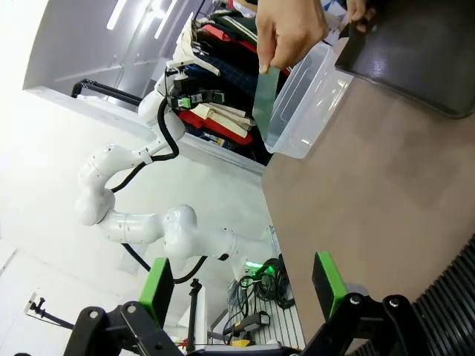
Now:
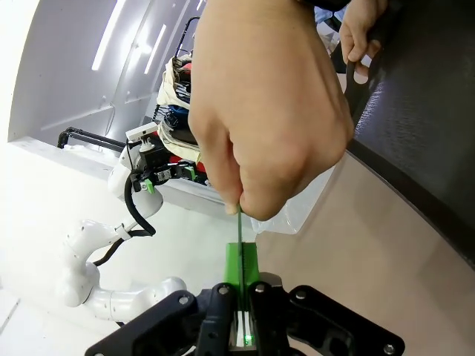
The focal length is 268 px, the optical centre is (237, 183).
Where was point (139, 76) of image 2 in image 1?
[149, 40]
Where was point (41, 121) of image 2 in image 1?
[55, 72]
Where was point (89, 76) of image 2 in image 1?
[103, 34]
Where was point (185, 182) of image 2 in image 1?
[192, 137]
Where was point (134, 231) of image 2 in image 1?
[156, 157]
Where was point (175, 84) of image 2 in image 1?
[193, 42]
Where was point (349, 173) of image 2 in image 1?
[349, 106]
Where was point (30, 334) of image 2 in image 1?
[25, 284]
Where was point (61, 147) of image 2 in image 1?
[75, 96]
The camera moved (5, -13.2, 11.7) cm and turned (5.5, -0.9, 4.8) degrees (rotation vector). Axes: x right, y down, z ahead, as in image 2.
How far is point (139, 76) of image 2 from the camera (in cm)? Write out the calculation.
Match in image 1: (149, 40)
Lens distortion: too large to triangulate
Estimated depth: about 455.1 cm
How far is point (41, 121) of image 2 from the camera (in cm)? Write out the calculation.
Match in image 1: (55, 72)
Lens distortion: too large to triangulate
Estimated depth: about 193.6 cm
